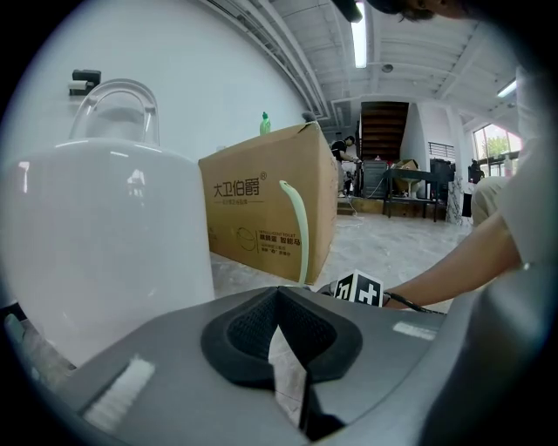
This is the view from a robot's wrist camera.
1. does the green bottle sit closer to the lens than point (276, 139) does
nope
